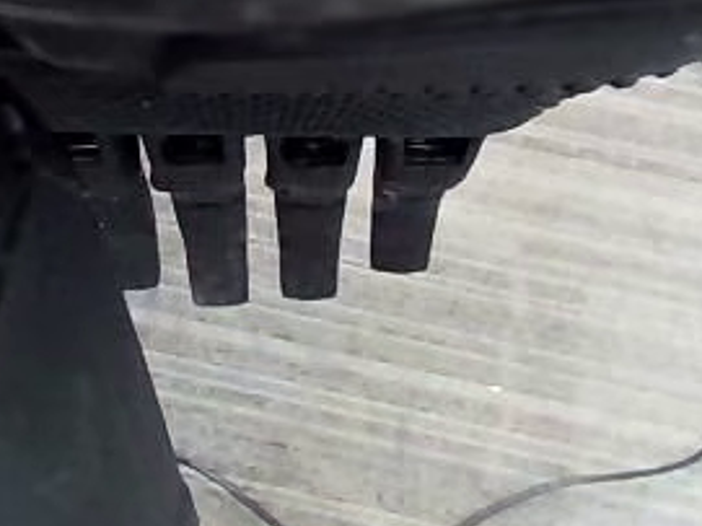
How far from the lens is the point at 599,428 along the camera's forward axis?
0.66 meters

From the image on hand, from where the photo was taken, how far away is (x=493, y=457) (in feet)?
2.14

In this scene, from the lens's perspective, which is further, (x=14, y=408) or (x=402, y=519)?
(x=402, y=519)

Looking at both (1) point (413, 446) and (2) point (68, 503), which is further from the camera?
(1) point (413, 446)

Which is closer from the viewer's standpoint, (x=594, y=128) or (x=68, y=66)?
(x=68, y=66)

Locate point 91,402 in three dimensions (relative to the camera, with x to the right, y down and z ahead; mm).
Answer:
(-24, 13, 71)

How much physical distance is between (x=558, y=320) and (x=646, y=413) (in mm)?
101

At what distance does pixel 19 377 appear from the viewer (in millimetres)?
60

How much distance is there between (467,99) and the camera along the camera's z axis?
0.286ft

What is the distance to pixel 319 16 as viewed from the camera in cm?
6.5

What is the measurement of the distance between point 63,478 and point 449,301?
0.64 meters

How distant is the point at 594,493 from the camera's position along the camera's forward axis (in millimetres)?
647

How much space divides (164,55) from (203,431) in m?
0.61

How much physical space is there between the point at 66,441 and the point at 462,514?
1.995ft

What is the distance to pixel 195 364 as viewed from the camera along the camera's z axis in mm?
667

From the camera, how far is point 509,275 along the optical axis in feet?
2.31

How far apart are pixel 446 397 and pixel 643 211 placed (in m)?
0.26

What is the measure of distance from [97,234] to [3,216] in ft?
0.05

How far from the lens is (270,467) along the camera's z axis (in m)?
0.65

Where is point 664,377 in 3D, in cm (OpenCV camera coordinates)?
(26.2, 9.5, 68.0)

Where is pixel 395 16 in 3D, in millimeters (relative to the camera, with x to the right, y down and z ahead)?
(4, -22, 68)
